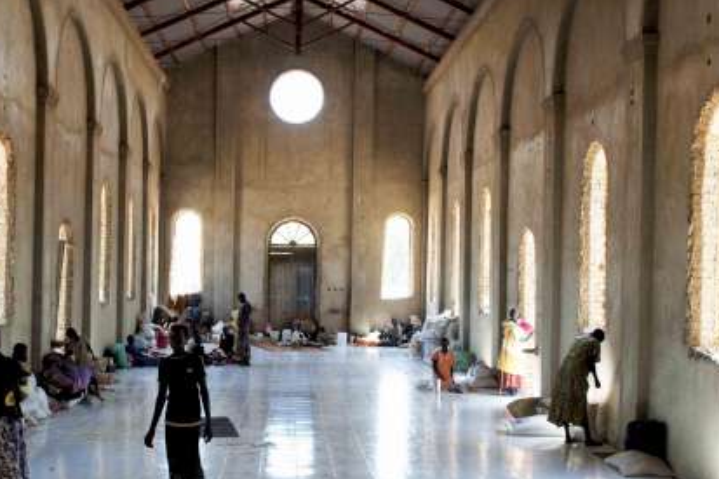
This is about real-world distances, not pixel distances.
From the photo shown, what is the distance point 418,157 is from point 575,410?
1979 cm

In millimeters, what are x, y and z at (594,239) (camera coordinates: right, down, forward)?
(3392, 11, 15322)

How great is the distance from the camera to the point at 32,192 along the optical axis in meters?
15.6

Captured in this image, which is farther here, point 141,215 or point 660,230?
point 141,215

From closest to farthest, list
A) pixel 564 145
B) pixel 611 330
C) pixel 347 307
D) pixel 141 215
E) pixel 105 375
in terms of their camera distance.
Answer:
pixel 611 330 → pixel 564 145 → pixel 105 375 → pixel 141 215 → pixel 347 307

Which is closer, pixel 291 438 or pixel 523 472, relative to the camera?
pixel 523 472

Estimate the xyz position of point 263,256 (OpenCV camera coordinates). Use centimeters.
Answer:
(-296, 54, 3212)

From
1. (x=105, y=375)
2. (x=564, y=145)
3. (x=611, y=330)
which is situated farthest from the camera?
(x=105, y=375)

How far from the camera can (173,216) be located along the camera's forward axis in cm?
3183

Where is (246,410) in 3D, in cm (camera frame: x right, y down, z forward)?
(-180, 271, 1641)

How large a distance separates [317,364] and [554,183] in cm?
1003

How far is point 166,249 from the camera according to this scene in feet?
104

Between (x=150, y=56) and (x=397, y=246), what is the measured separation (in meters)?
9.87

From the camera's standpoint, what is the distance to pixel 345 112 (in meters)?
32.3

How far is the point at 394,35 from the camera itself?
28.9 meters

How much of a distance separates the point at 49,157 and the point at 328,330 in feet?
55.7

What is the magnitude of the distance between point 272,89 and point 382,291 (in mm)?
7054

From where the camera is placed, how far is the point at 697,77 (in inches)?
447

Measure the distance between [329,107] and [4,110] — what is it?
18943 millimetres

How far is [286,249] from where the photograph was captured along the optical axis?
3226 centimetres

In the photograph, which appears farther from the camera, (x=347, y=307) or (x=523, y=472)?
(x=347, y=307)

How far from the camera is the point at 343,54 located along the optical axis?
32.5 m

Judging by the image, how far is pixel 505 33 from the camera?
67.4 feet
